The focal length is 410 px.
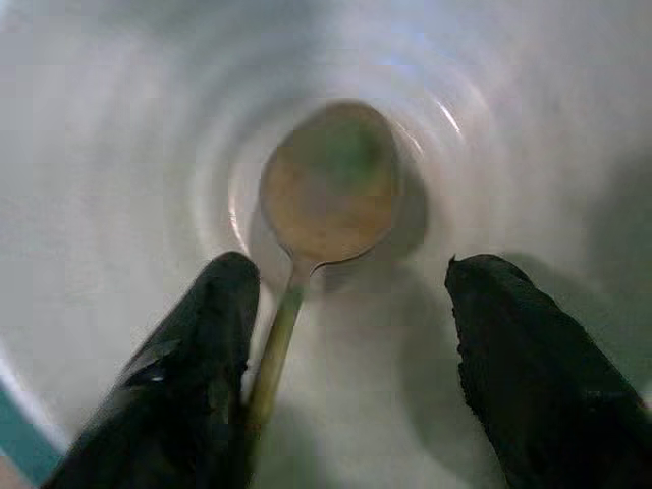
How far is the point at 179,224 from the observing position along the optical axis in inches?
4.74

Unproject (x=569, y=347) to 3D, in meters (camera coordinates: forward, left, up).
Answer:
(0.063, -0.038, -0.016)

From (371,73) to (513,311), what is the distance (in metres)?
0.084

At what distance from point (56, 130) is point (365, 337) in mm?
98

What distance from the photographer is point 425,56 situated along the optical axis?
12.1cm

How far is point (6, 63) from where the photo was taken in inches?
3.77

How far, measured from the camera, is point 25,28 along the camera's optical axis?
9.6 centimetres

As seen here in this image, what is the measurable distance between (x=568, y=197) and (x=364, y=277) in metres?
0.059

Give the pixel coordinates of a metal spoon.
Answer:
(327, 178)

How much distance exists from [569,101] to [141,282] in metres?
0.122

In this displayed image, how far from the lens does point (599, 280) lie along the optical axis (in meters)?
0.097

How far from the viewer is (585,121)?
104mm

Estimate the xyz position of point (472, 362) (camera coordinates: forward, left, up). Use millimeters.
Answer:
(85, -30, -25)

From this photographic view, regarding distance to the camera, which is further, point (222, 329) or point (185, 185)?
point (185, 185)

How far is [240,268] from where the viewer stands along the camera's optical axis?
89 mm

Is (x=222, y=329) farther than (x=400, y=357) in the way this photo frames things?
No

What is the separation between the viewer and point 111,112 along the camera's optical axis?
0.364 feet
